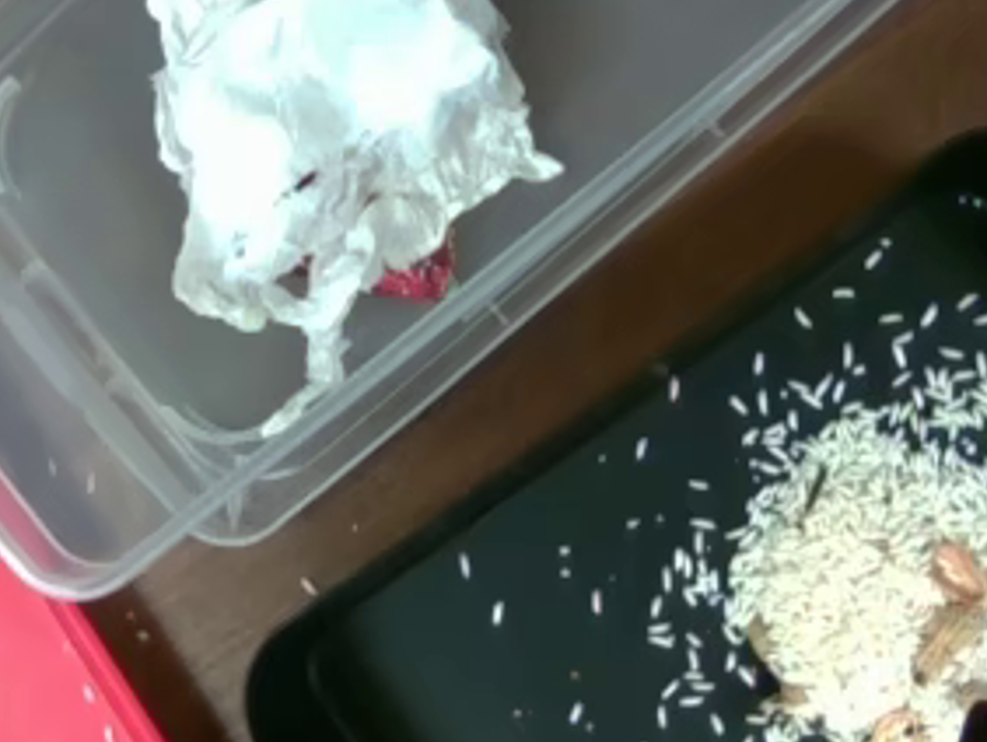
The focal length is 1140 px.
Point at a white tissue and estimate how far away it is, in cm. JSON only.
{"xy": [337, 82], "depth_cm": 31.2}
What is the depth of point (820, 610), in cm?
33.1
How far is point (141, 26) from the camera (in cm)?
36.8
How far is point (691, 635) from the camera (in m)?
0.337
